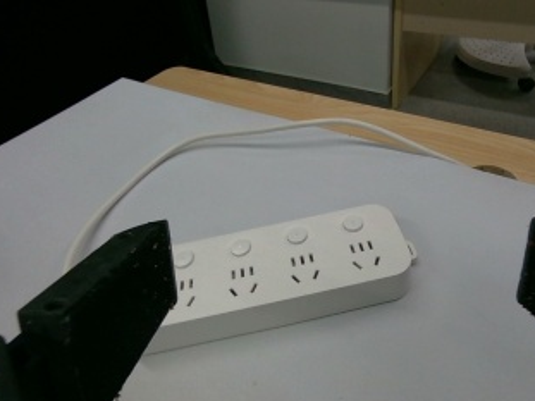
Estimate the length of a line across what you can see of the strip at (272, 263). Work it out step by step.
Physical size ≈ 7.4 cm
Opposite edges: (264, 225), (285, 325)
Apparent size = √((285 − 264)² + (325 − 225)²) = 102 px
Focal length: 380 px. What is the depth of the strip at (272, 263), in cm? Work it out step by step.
Depth = focal length × physical size / apparent size = 380 × 7.4 / 102 = 27.6 cm
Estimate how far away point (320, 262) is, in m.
0.255
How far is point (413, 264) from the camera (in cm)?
28.3
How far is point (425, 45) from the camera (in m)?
1.663
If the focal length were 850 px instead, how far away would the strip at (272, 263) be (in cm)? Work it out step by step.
Depth = focal length × physical size / apparent size = 850 × 7.4 / 102 = 61.7 cm
